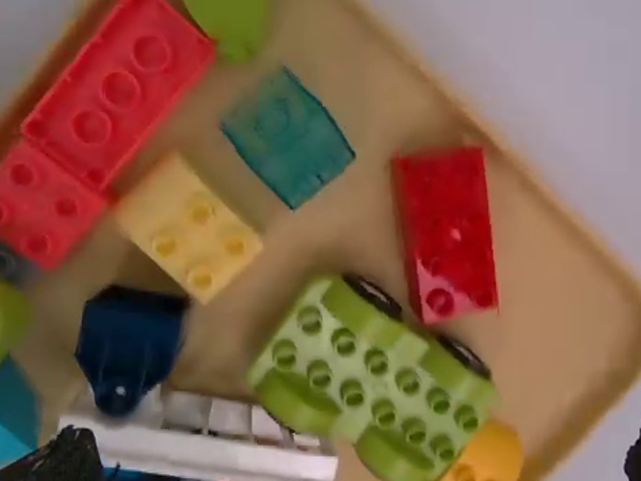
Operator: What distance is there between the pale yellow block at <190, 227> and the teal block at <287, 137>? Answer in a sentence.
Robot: I get 4.7 cm.
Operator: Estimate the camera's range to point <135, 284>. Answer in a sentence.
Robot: I'd estimate 21.6 cm.
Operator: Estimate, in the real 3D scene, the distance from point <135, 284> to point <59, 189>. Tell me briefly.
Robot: About 4.8 cm, straight-line.
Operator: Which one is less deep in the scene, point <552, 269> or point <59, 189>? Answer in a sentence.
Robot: The closer one is point <59, 189>.
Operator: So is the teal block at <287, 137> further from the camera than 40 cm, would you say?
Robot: no
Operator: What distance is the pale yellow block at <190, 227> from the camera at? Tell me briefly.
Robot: About 19.2 cm.
